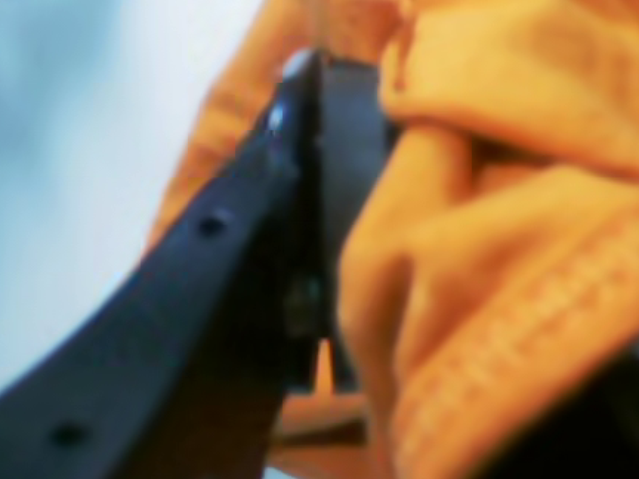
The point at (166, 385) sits 0.06 m from the camera.
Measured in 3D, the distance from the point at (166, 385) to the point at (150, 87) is 0.22 m.
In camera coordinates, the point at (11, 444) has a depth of 0.06 m.
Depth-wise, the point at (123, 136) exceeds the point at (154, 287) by 0.19 m.
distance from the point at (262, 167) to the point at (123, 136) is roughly 0.18 m
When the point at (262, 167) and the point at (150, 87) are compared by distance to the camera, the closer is the point at (262, 167).
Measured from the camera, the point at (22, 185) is 0.27 m away.
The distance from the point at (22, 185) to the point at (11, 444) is 0.23 m.
